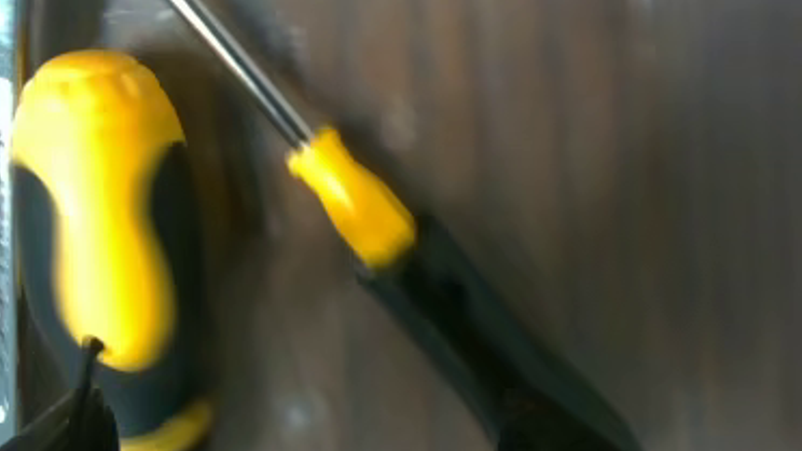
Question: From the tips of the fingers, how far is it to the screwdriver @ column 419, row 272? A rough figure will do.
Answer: It measures 5 centimeters.

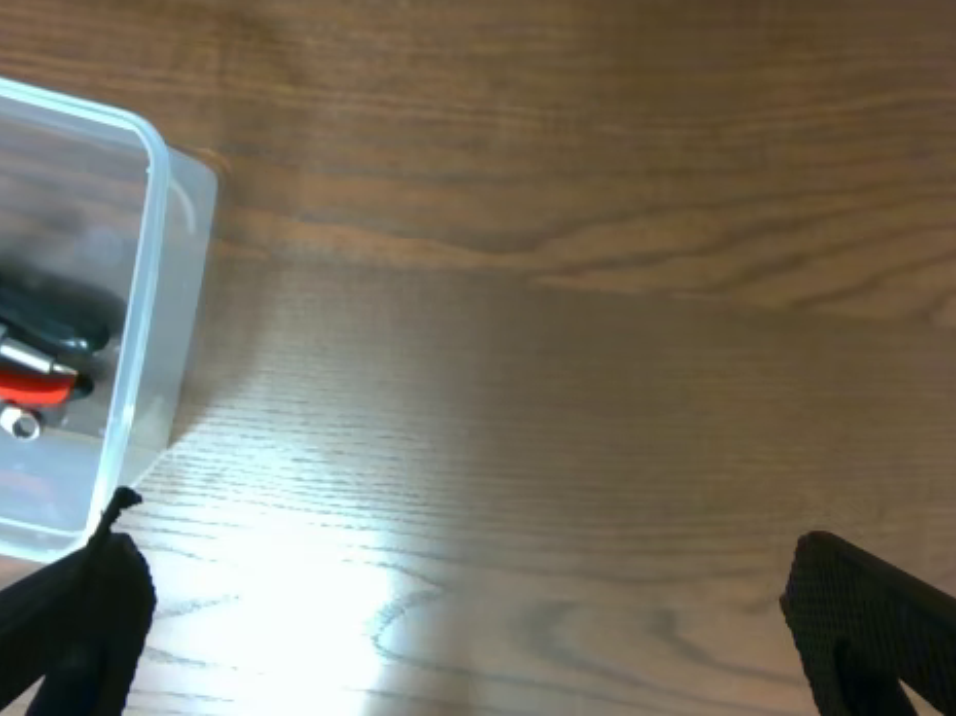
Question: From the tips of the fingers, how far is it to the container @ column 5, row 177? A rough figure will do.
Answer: It measures 37 centimeters.

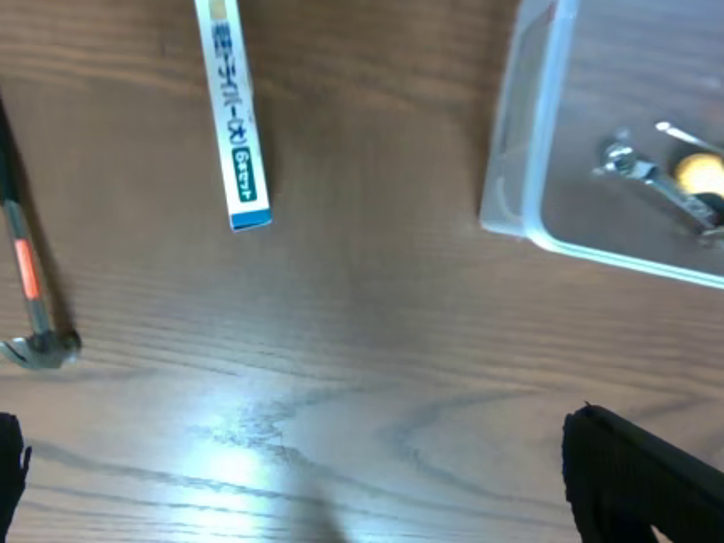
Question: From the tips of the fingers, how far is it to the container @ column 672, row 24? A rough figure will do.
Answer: It measures 41 centimeters.

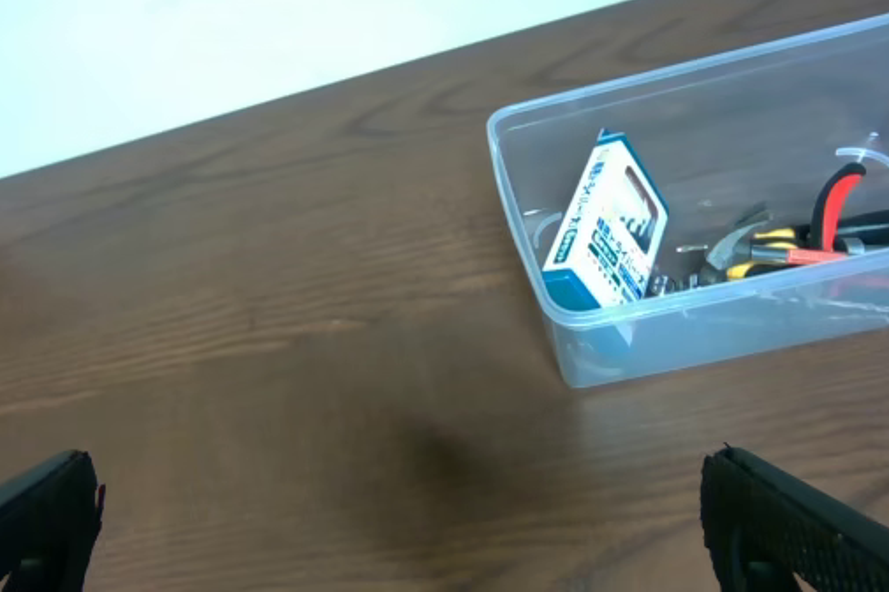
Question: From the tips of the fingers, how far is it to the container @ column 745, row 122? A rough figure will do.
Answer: It measures 43 centimeters.

